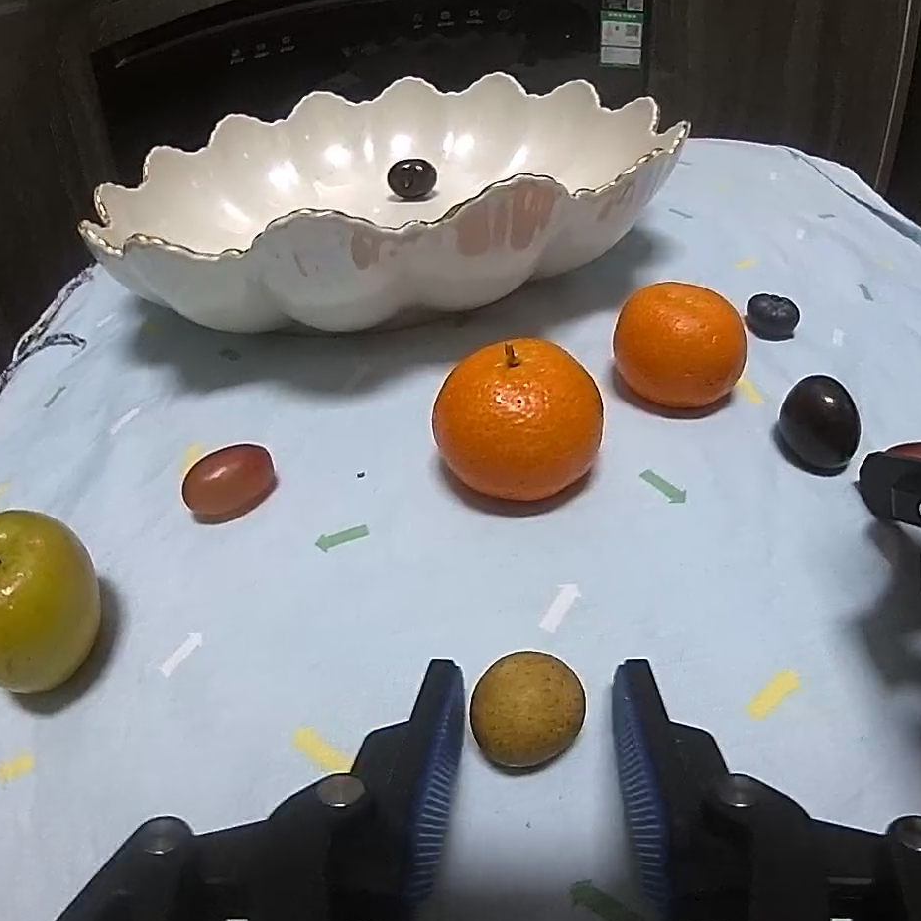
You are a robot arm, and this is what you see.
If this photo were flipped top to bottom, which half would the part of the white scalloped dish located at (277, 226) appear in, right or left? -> left
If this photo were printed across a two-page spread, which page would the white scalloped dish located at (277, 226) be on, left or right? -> left
